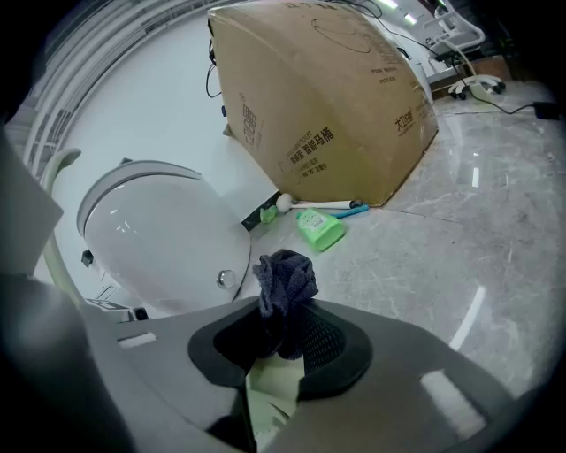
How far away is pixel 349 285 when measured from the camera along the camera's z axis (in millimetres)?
182

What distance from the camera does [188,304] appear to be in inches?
10.25

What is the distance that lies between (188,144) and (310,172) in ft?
3.148

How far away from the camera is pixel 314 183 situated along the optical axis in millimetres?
439

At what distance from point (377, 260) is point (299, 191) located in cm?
50.0

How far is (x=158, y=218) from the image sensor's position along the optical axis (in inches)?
10.40

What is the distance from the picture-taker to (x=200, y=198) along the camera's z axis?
0.488 metres

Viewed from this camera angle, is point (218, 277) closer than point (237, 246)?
Yes

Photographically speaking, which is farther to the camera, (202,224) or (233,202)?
(233,202)

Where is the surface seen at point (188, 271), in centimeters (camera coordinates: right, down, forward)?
(-23.5, 10.4, 28.6)

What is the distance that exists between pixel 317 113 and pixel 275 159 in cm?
36.7

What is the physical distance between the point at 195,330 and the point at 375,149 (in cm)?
35.1

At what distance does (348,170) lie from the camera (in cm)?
27.1

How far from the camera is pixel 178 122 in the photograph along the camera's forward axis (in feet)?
2.257

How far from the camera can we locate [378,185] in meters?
0.243

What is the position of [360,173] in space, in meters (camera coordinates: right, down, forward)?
(0.165, -0.119, 0.251)

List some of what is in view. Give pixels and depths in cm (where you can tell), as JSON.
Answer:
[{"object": "green bottle", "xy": [318, 229], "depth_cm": 28.2}, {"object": "crumpled dark blue cloth", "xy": [285, 275], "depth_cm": 10.0}, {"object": "brown cardboard box", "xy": [327, 107]}]

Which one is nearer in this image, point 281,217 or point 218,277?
point 218,277
